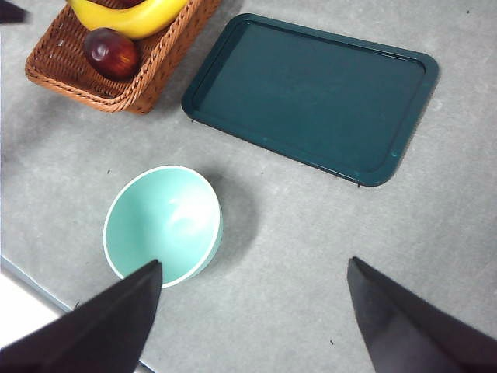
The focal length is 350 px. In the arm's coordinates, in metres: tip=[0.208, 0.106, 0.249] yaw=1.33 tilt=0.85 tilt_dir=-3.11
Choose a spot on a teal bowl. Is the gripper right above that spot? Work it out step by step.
Teal bowl: pixel (163, 224)
Spot straight below the gripper: (324, 319)
Gap right in the picture: about -0.168 m
Gap up in the picture: about 0.098 m
Picture right, in the arm's axes = (cos(yaw), sin(yaw)) = (cos(1.33), sin(1.33)) = (0.238, 0.971)
Picture up, in the arm's axes = (-sin(yaw), cos(yaw)) = (-0.971, 0.238)
Move = gap right * picture right + gap up * picture up = -0.168 * (0.238, 0.971) + 0.098 * (-0.971, 0.238) = (-0.135, -0.140) m
New position = tip + move = (0.208, 0.106) + (-0.135, -0.140) = (0.073, -0.034) m
Length of the move = sqrt((-0.135)^2 + (-0.140)^2) = 0.194 m
Lined up (within 0.02 m)? 0.194 >= 0.02, so no
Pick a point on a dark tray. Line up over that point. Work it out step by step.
Dark tray: pixel (311, 97)
Spot straight below the gripper: (324, 319)
Gap right in the picture: about 0.004 m
Gap up in the picture: about 0.237 m
Picture right, in the arm's axes = (cos(yaw), sin(yaw)) = (cos(1.33), sin(1.33)) = (0.238, 0.971)
Picture up, in the arm's axes = (-sin(yaw), cos(yaw)) = (-0.971, 0.238)
Move = gap right * picture right + gap up * picture up = 0.004 * (0.238, 0.971) + 0.237 * (-0.971, 0.238) = (-0.229, 0.060) m
New position = tip + move = (0.208, 0.106) + (-0.229, 0.060) = (-0.021, 0.166) m
Length of the move = sqrt((-0.229)^2 + 0.060^2) = 0.237 m
Lined up already (within 0.02 m)? 0.237 >= 0.02, so no
